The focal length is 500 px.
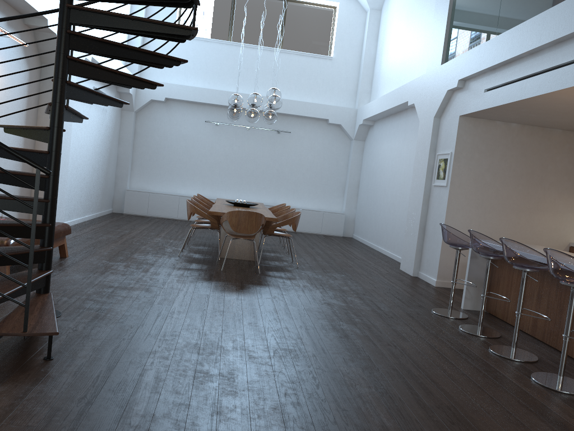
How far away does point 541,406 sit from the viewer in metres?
3.30

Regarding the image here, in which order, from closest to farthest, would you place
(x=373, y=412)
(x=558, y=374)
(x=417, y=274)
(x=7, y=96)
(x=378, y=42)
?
1. (x=373, y=412)
2. (x=558, y=374)
3. (x=7, y=96)
4. (x=417, y=274)
5. (x=378, y=42)

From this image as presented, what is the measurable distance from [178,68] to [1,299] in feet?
34.1

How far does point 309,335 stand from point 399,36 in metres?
8.70

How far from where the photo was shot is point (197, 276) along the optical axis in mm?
6059

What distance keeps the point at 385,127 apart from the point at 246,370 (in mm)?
8928

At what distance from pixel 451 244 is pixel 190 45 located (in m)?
9.50

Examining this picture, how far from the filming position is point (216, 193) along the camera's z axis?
13.0 m

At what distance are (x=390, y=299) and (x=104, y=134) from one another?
7.72 meters

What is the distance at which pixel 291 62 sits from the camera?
42.4ft

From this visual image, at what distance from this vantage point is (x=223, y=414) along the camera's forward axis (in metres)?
2.68

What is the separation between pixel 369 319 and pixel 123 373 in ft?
8.80

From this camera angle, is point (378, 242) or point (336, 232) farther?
point (336, 232)

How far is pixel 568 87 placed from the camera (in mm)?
4843

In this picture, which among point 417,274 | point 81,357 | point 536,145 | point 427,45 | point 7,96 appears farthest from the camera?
point 427,45

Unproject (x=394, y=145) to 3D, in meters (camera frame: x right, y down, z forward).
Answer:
(2.28, -1.50, 10.57)

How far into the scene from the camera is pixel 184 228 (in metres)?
10.8

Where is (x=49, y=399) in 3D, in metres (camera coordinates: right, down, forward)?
(-1.25, 0.97, 2.62)

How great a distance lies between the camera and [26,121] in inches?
268

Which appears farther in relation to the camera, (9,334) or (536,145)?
(536,145)

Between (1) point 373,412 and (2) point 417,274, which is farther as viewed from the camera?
(2) point 417,274

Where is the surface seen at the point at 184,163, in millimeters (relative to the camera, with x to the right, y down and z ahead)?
(-2657, -1354, 12838)

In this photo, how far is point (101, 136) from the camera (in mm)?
10668
